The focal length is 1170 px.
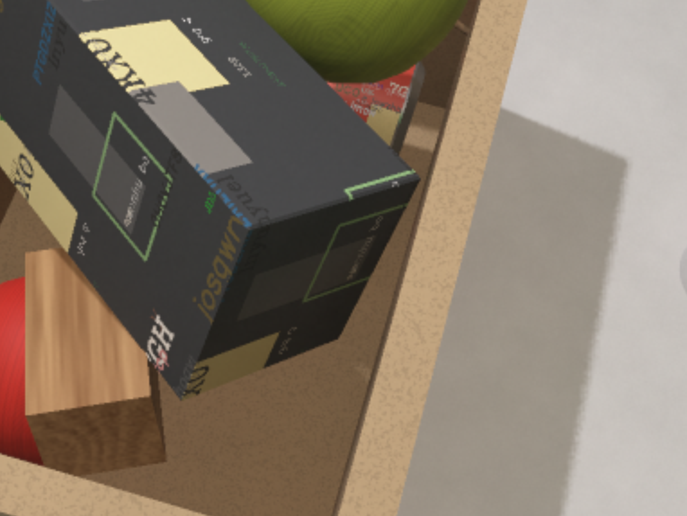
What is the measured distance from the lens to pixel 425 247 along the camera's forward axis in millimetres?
323

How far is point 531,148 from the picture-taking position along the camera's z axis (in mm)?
557

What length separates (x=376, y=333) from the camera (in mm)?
496

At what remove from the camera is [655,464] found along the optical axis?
483 millimetres

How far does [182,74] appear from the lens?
335 millimetres
